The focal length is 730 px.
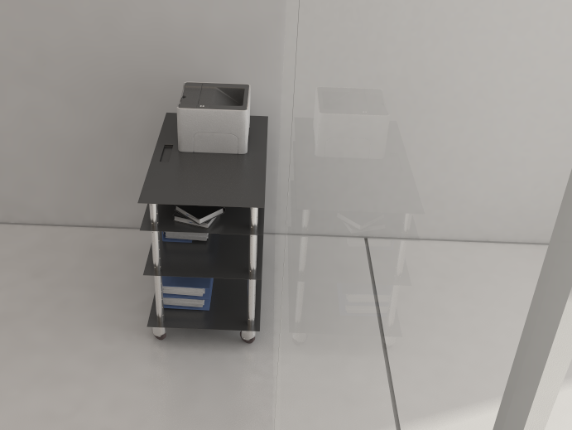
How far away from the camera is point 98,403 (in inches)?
132

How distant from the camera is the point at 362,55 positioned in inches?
23.1

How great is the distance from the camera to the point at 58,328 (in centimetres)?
378

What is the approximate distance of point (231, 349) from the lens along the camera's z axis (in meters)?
3.72

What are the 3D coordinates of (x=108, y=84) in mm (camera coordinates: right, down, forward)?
(-998, -736, 4130)

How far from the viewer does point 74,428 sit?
3.22 metres

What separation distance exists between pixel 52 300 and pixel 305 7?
112 inches

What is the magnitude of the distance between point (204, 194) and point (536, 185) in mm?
3180

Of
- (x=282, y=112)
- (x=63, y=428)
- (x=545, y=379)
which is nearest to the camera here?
(x=545, y=379)

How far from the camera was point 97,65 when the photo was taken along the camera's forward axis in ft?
13.4

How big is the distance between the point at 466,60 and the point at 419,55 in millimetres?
89

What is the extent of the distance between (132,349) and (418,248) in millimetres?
3506

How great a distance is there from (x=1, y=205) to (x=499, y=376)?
4701mm

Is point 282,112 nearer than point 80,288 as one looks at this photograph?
Yes

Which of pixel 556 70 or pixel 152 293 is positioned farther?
pixel 152 293

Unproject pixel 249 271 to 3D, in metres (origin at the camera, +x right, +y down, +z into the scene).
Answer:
(-0.18, 0.27, 3.51)

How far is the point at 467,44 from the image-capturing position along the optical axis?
0.90ft

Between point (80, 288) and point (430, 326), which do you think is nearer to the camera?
point (430, 326)

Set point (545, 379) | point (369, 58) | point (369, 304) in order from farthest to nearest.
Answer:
point (369, 58)
point (369, 304)
point (545, 379)

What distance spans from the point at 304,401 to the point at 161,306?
2.59m

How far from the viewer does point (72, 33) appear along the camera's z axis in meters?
3.98

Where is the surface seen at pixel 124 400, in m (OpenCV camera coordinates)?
(-0.76, 0.87, 3.38)

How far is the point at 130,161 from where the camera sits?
439cm
